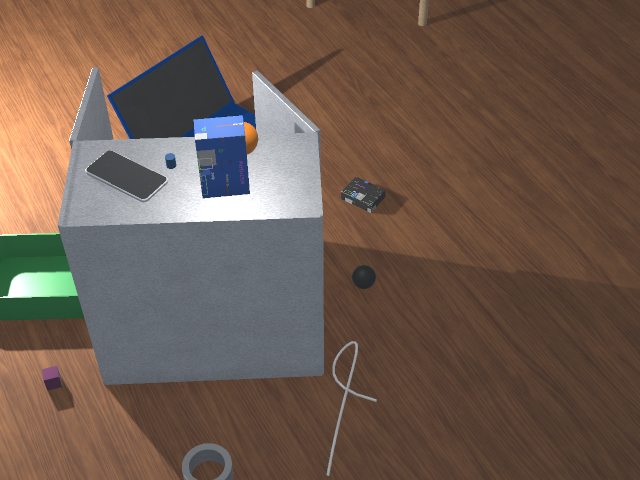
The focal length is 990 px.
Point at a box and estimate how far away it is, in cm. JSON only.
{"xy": [363, 194], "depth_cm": 265.8}
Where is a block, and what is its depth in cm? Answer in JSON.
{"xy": [51, 378], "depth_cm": 224.4}
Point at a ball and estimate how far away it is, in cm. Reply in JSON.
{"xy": [363, 277], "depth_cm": 242.8}
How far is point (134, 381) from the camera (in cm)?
227.6
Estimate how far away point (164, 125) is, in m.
2.795
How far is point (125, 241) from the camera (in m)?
1.932
